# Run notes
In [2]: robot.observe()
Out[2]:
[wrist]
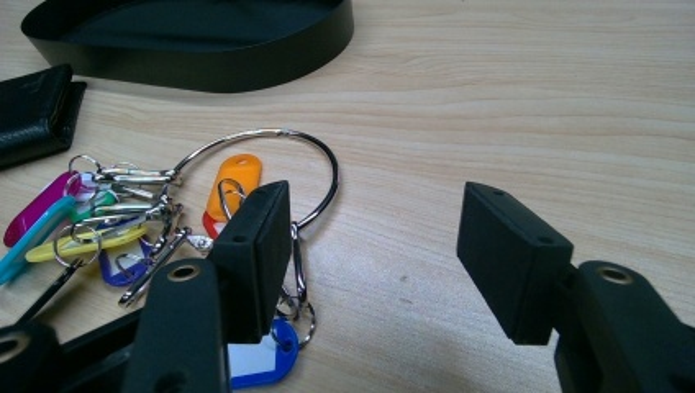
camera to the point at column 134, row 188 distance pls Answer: 6.8 inches.
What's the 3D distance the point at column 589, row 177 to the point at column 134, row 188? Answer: 8.4 inches.
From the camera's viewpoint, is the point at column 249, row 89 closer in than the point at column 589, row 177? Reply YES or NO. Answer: NO.
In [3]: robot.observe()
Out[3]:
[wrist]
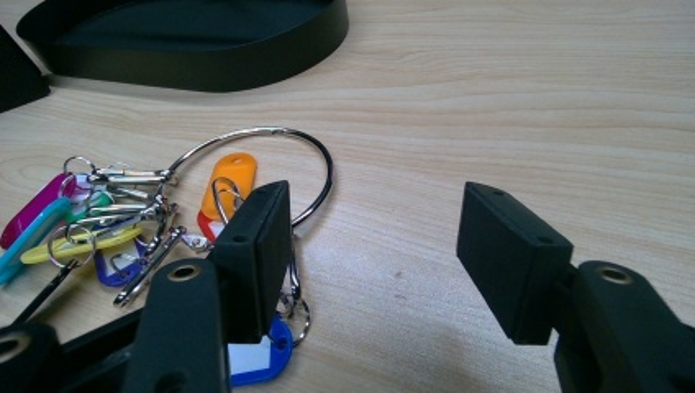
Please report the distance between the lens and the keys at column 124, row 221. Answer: 6.2 inches.
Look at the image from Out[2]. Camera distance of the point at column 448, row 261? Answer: 5.6 inches.
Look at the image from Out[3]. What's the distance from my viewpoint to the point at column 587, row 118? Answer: 7.0 inches.
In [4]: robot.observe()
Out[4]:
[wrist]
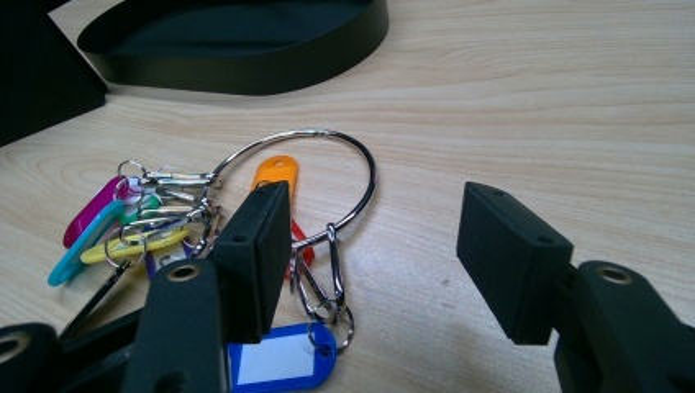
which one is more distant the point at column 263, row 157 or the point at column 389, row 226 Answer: The point at column 263, row 157.
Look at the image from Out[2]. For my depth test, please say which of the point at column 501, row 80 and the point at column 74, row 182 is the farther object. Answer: The point at column 501, row 80.
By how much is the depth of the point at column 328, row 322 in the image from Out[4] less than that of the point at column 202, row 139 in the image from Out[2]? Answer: 3.3 inches.
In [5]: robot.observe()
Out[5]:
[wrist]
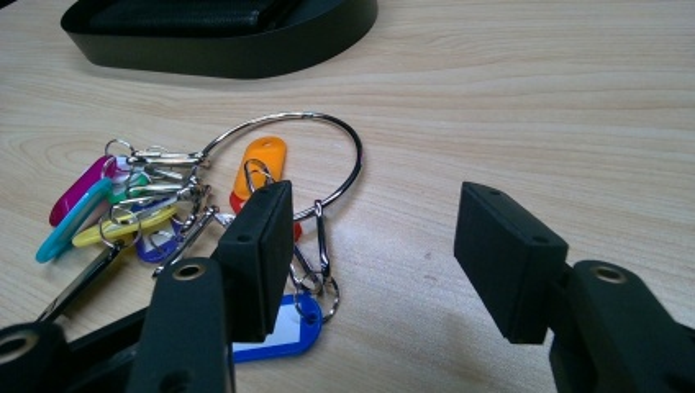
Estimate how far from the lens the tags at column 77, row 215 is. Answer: 6.6 inches.
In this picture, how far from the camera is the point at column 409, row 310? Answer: 5.0 inches.
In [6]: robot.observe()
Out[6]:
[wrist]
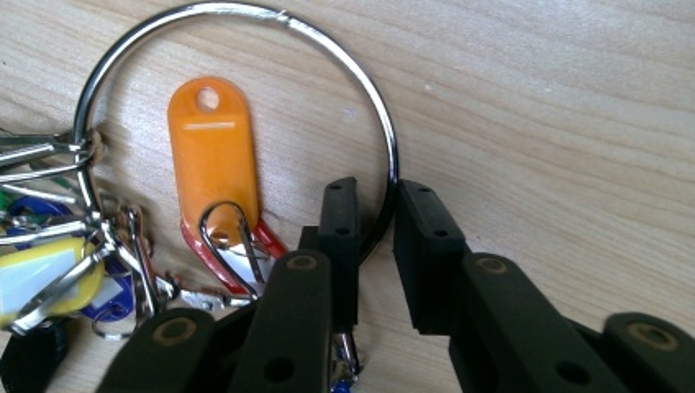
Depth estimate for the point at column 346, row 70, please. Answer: 3.8 inches.
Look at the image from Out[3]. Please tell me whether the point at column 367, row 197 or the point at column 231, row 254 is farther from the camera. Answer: The point at column 367, row 197.
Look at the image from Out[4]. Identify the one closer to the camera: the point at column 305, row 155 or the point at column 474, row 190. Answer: The point at column 474, row 190.
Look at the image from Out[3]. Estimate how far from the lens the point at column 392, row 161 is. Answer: 7.0 inches.
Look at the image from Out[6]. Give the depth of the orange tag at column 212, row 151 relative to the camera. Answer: 3.9 inches.
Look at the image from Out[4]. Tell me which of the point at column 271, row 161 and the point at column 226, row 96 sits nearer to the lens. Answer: The point at column 271, row 161.
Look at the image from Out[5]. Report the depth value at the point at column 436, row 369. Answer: 4.4 inches.
